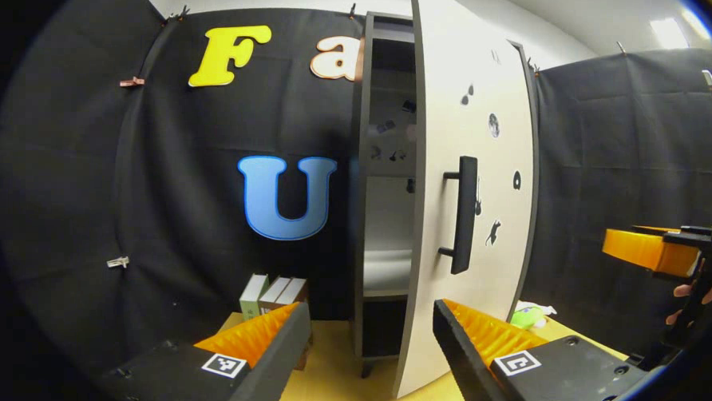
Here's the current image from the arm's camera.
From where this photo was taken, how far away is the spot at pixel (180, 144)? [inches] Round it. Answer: 28 inches.
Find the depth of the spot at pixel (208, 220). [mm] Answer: 778 millimetres.
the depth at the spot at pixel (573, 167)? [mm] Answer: 952 millimetres.
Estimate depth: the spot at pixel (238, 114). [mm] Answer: 771 millimetres.
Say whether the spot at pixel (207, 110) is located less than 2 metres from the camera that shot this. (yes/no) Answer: Yes.
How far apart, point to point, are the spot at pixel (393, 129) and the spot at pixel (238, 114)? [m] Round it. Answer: 0.54 metres.
